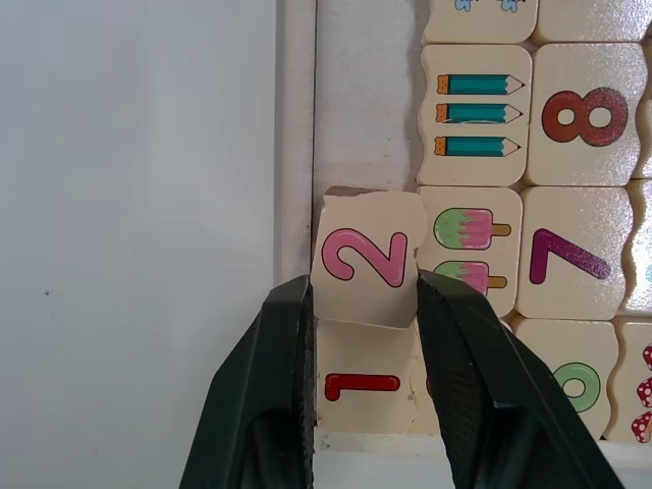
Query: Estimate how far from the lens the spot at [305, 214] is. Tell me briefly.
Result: Maybe 108 mm.
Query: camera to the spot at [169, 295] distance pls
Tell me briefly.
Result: I'd estimate 114 mm.
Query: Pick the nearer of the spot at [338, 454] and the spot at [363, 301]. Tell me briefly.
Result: It's the spot at [363, 301].
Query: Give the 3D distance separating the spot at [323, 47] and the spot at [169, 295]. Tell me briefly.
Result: Around 80 mm, point to point.
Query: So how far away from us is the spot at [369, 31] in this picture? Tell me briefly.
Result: It's 103 mm away.
